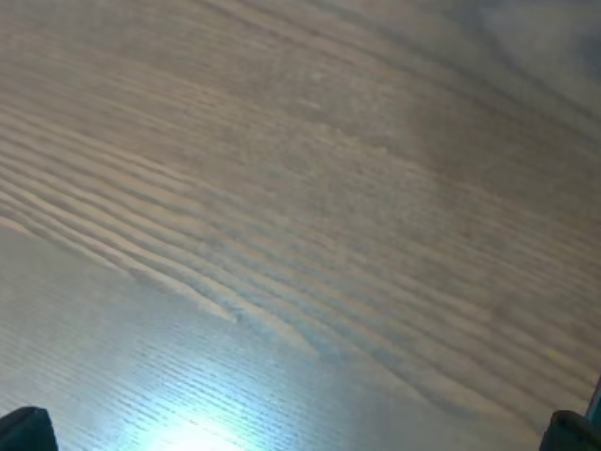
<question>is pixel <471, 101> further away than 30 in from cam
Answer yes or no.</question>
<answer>no</answer>
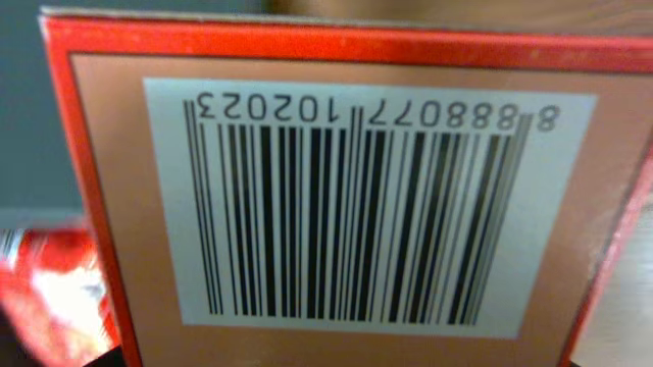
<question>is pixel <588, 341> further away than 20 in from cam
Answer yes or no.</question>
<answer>no</answer>
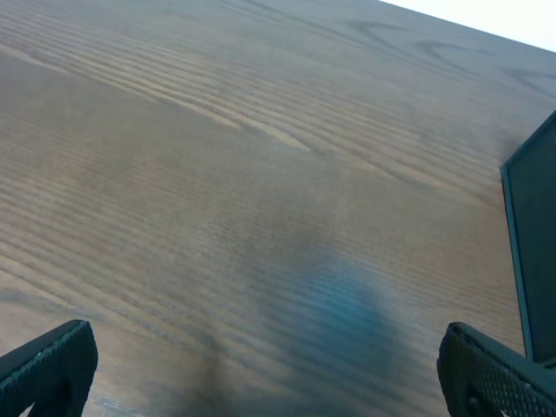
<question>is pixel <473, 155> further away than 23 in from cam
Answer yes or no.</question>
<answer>no</answer>
